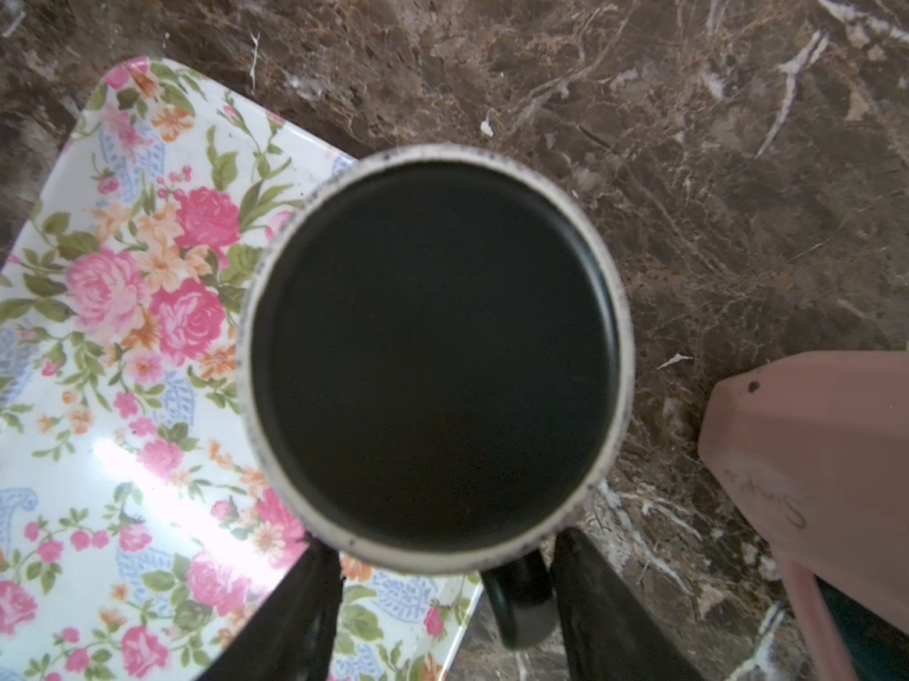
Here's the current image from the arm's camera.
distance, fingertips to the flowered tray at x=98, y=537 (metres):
0.157
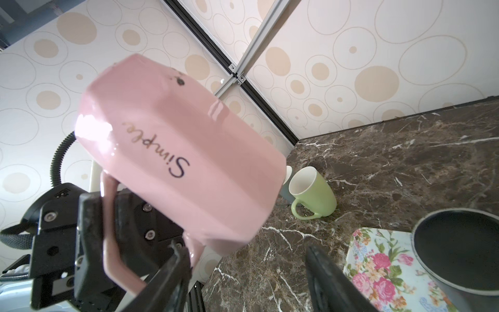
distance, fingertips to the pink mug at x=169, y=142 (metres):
0.068
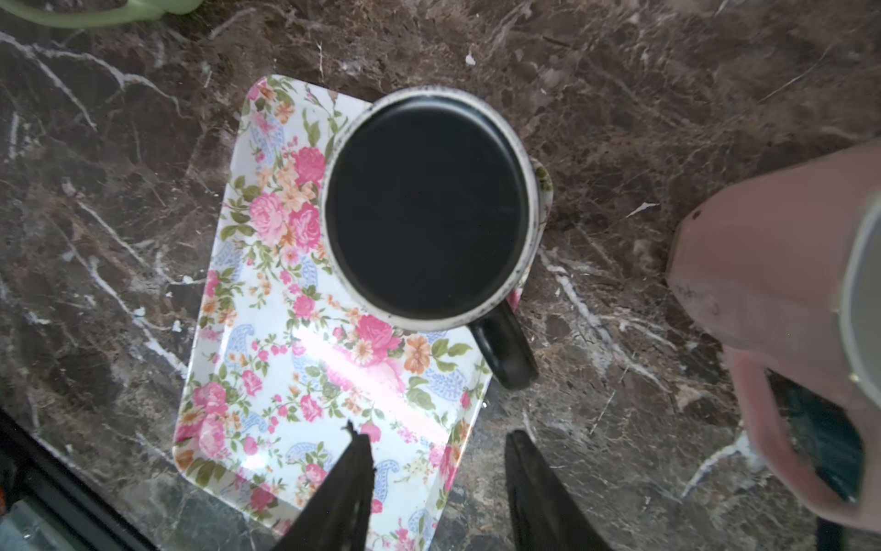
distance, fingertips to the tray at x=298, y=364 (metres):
0.174
